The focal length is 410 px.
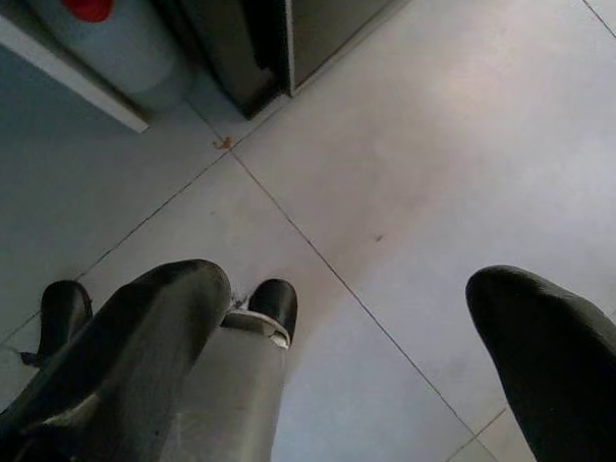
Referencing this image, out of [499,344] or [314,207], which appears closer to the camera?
[499,344]

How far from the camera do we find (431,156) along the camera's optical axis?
24.45 inches

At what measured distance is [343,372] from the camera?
61.4 cm

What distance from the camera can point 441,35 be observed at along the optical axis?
0.63 m

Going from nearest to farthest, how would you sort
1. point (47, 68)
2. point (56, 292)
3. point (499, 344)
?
1. point (499, 344)
2. point (47, 68)
3. point (56, 292)

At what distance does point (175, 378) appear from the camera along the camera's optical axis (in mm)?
78

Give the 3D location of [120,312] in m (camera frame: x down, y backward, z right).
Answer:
(0.014, -0.068, -0.031)

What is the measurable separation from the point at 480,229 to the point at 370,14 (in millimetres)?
361

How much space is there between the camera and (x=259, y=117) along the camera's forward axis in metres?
0.62

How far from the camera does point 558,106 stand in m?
0.63

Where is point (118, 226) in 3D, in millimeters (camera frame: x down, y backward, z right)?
(-7, -616, -284)

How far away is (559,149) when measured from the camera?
632 millimetres

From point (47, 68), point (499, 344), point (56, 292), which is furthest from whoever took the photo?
point (56, 292)

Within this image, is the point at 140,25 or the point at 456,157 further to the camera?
the point at 456,157

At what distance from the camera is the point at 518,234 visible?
0.63 metres

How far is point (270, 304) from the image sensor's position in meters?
0.58

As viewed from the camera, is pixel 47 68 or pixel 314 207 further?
pixel 314 207

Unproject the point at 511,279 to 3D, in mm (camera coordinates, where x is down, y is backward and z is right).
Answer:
(11, -89, 45)

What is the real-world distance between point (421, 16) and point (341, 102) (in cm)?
18.3

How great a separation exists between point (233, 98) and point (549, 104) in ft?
1.59

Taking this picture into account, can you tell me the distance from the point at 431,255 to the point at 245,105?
35.4 cm

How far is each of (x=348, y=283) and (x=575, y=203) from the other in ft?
1.24

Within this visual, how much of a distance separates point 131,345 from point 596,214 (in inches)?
29.22
